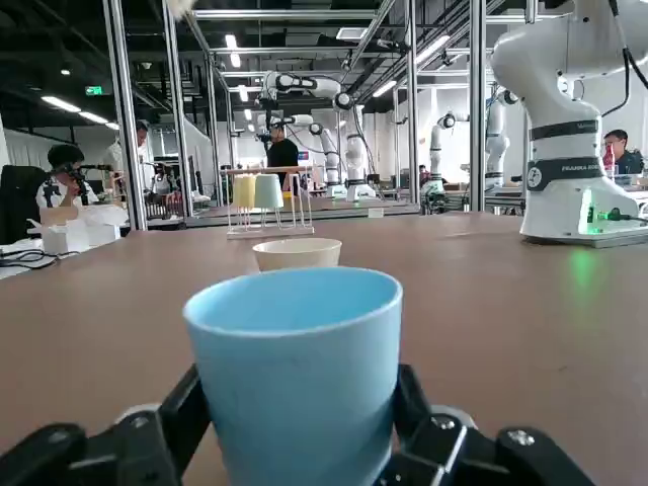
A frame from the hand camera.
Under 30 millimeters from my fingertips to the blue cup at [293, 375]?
No.

